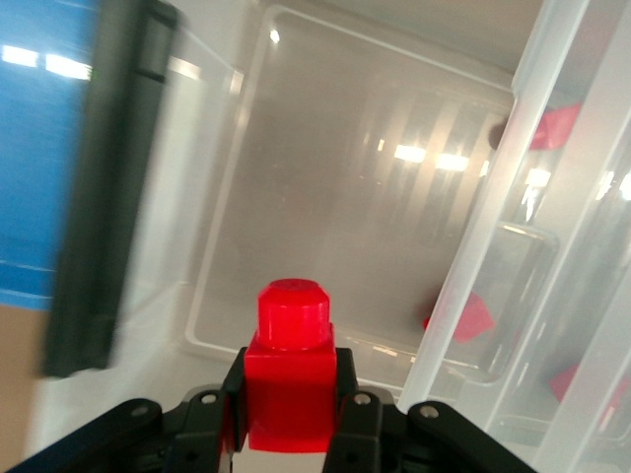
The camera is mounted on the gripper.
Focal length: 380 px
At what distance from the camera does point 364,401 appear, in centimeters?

11.6

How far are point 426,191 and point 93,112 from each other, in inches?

10.8

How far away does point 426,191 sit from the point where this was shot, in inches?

13.8

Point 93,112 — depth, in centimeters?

15.2

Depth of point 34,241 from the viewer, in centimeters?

33.0

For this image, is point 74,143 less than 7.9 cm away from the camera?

nope

